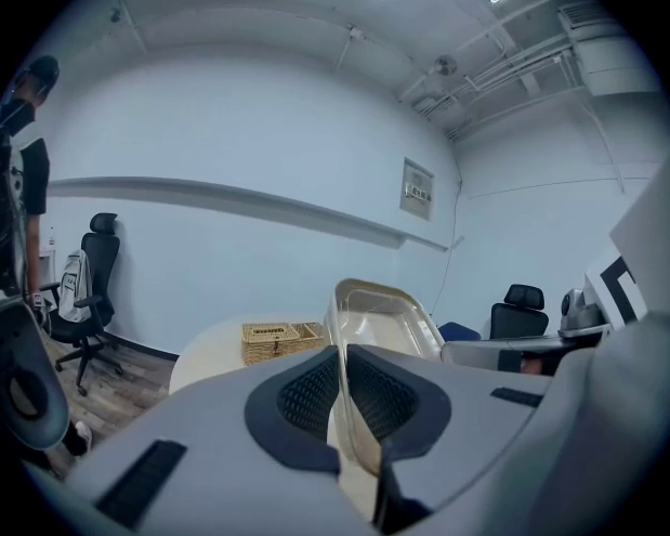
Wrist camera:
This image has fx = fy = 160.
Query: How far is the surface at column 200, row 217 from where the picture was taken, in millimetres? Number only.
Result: 1003
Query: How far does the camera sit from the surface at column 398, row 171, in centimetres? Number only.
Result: 138.2
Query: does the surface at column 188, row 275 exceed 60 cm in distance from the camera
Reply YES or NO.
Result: YES
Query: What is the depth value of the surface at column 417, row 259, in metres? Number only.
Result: 1.608
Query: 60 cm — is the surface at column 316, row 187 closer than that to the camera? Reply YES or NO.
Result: NO
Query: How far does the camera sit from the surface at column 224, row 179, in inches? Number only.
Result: 36.4
